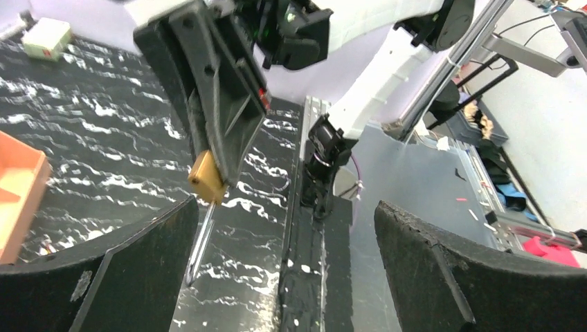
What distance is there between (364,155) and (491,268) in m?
0.730

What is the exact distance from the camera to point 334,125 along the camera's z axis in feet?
1.809

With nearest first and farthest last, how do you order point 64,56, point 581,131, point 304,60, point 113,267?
point 113,267 → point 304,60 → point 64,56 → point 581,131

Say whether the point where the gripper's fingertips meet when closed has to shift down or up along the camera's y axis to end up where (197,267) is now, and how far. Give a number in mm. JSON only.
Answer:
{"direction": "down", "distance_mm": 131}

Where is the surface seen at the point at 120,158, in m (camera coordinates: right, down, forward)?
(-0.311, -0.020, 0.553)

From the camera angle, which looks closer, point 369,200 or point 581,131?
point 369,200

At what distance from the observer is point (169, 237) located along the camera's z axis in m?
0.116

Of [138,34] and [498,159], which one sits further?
[498,159]

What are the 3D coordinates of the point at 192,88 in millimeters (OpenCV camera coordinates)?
(-70, -58, 218)

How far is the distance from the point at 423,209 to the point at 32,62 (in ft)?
3.083

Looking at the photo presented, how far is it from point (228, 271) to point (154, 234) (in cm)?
39.9

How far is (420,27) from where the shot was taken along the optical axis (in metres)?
0.433

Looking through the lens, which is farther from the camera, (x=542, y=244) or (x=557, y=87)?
(x=557, y=87)

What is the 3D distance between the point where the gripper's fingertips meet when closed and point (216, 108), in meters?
0.095

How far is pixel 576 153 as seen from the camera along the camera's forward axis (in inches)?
81.27

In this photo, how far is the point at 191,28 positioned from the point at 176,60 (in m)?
0.025

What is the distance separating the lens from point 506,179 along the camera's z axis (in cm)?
238.4

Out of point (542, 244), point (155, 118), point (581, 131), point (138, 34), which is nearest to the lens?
point (138, 34)

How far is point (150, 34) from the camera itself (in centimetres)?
20.3

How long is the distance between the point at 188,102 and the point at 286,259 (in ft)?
1.223

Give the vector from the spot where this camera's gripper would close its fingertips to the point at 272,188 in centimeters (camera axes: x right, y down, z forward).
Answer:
(-3.0, 2.2, 46.2)

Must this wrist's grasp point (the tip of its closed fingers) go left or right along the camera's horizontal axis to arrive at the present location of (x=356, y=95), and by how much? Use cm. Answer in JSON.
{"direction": "right", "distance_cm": 12.1}

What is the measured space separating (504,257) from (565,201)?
2.741 metres

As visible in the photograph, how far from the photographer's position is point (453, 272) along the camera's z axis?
7.8 centimetres

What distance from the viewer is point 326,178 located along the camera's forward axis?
2.060 ft

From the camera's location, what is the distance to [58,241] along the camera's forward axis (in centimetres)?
42.8

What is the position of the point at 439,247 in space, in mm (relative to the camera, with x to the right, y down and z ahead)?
(44, 23, 86)
